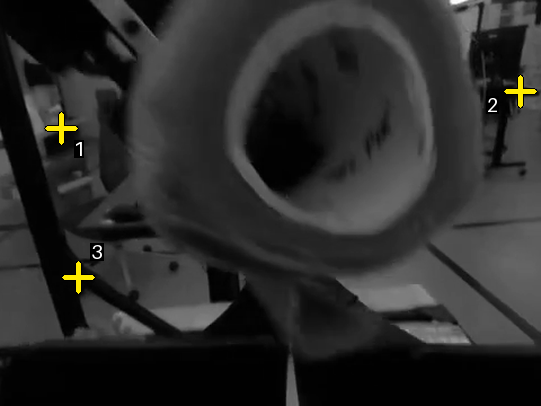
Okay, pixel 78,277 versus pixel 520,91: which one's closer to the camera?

Pixel 78,277

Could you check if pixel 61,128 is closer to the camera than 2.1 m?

No

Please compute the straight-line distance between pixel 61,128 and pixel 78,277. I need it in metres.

2.73 m

